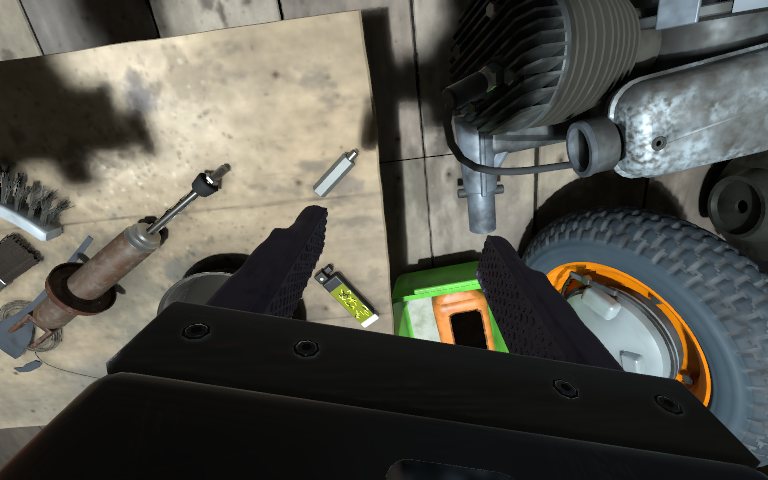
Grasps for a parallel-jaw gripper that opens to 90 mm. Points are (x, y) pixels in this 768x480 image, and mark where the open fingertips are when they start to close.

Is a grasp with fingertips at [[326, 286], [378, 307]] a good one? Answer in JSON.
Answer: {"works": false, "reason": "too_narrow"}

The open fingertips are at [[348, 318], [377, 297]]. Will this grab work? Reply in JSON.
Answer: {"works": true}

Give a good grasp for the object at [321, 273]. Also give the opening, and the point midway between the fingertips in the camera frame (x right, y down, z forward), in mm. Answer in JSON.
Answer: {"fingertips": [[333, 304], [362, 282]], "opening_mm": 45, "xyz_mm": [-41, 61, 404]}

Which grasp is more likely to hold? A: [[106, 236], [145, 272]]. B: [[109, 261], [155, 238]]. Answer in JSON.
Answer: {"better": "A", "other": "too_narrow"}

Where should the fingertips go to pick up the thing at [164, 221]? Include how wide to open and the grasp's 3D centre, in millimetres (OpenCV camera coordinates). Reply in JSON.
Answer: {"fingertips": [[139, 209], [174, 250]], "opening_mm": 52, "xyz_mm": [-238, -10, 373]}

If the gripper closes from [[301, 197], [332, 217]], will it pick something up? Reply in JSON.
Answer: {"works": false, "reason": "misses"}

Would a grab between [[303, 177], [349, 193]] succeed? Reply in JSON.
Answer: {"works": true}

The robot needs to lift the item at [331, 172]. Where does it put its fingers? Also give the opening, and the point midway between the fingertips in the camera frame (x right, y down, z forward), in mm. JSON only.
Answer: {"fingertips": [[323, 157], [351, 184]], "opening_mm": 37, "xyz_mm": [-46, -68, 351]}

